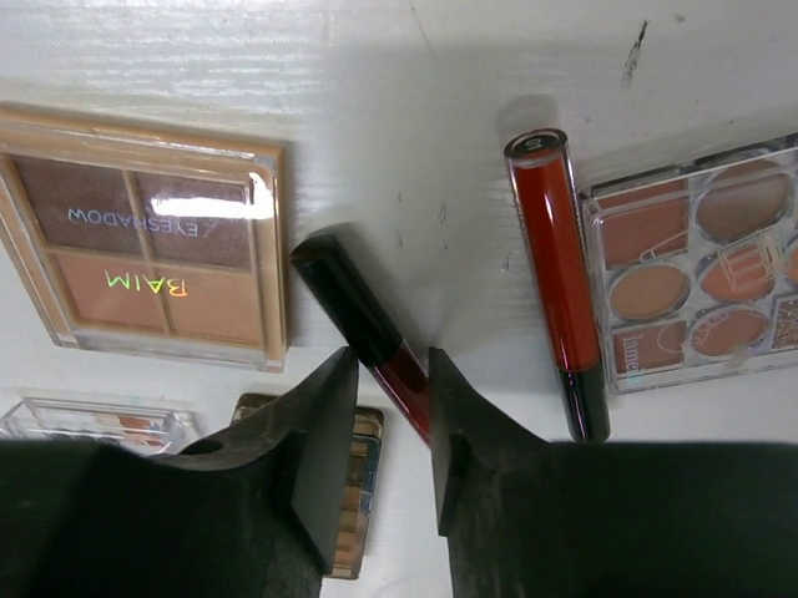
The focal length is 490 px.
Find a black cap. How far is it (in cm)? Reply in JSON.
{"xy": [355, 299], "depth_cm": 12.7}
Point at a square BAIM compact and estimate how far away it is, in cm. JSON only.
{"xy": [150, 249], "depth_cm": 12.4}
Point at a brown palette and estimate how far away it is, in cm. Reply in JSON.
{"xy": [364, 486], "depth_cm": 19.2}
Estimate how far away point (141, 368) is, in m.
0.162
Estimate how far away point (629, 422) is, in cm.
17.0
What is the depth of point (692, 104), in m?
0.101
